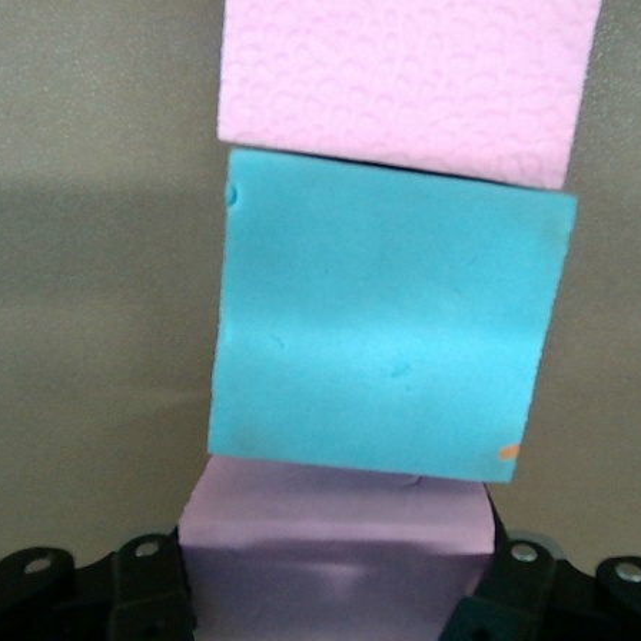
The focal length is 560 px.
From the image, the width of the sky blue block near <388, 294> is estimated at 5.9 cm.
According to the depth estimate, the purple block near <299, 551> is 10.6 cm from the camera.
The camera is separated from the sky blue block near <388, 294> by 10.0 cm.
